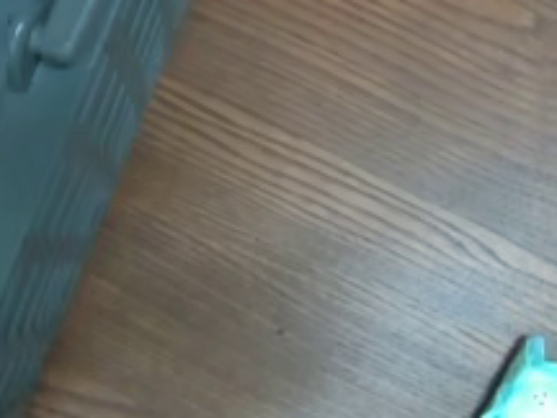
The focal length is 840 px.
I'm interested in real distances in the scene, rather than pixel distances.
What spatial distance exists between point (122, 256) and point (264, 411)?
0.360 ft

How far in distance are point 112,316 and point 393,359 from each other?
149mm

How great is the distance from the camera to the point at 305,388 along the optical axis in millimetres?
442

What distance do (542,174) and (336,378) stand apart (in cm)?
15.7

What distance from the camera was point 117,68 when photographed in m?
0.312

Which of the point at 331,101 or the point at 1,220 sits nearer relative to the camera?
the point at 1,220

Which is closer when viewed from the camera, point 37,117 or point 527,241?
point 37,117

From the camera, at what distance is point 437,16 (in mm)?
457

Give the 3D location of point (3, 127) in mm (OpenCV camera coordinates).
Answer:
(-61, -18, 192)

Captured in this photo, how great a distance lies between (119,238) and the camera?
17.66 inches

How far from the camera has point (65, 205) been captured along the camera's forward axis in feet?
1.061

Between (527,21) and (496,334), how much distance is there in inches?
6.83

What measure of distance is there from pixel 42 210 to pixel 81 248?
20.9 cm

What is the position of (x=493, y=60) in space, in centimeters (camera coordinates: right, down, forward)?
(12.0, -8.2, 45.6)

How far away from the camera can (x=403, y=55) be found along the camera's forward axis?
456 mm

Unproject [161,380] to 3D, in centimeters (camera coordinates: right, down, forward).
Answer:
(-6.0, 8.9, 44.3)

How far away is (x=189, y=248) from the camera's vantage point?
0.448 m

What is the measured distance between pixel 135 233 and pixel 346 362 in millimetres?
130

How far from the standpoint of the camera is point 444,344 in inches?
17.45

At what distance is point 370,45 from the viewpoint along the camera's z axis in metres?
0.456

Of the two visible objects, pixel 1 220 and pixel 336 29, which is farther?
pixel 336 29
